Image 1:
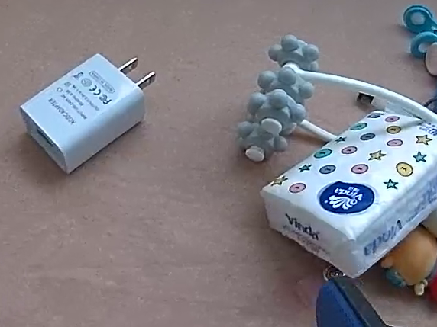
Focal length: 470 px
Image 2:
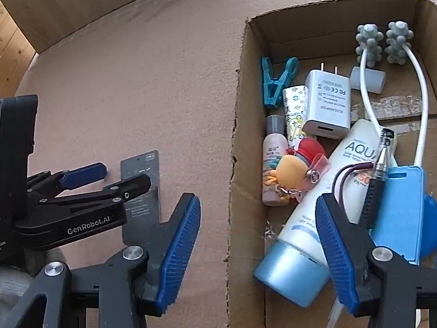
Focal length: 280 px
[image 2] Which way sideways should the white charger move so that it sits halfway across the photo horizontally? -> left
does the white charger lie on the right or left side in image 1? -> left
